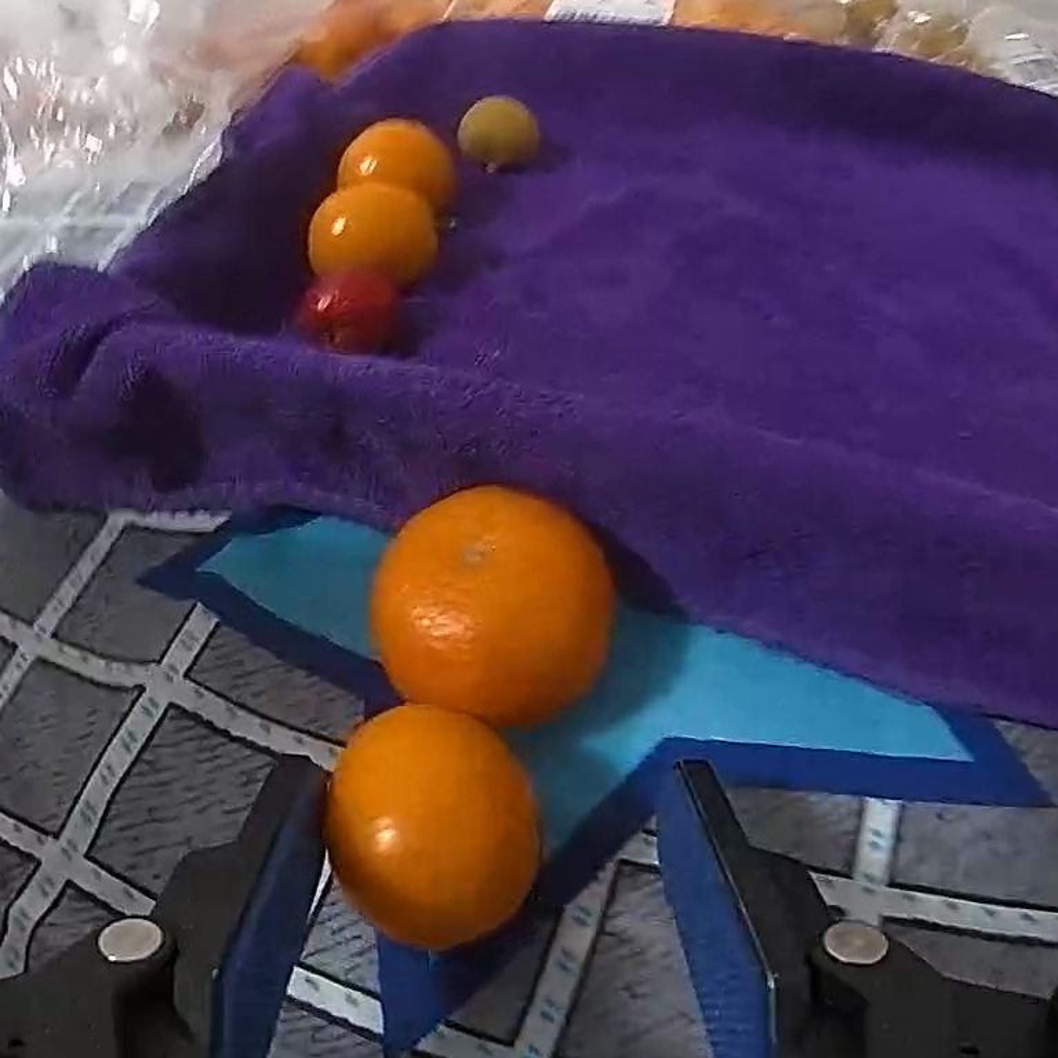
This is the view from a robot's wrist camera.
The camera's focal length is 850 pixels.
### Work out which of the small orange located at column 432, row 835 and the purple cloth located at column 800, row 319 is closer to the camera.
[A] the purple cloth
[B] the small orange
[B] the small orange

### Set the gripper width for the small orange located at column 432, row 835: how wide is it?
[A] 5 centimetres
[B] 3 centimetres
[B] 3 centimetres

